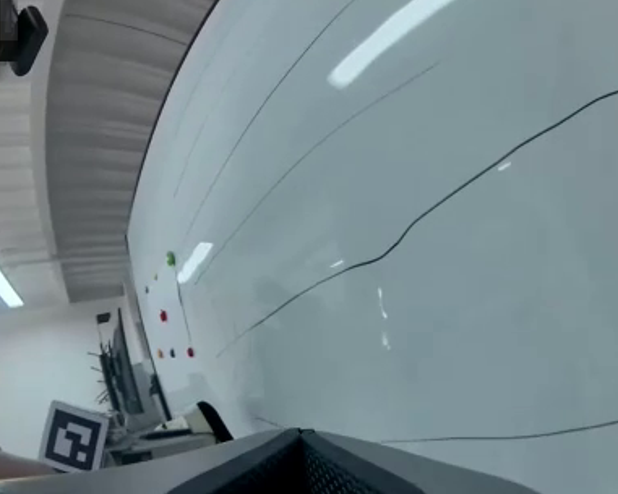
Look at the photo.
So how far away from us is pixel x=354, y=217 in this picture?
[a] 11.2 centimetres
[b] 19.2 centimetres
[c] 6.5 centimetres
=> [b]
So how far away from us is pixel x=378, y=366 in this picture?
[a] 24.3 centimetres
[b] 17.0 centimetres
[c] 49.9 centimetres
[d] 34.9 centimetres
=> [b]
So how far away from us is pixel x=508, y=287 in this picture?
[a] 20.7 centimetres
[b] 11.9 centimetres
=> [b]
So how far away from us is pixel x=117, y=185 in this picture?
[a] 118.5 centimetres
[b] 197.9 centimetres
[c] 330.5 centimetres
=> [b]
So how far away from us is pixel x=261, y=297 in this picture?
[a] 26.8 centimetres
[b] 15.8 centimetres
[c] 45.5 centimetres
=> [a]
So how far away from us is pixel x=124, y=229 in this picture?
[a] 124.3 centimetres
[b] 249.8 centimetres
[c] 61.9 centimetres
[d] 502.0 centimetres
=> [b]
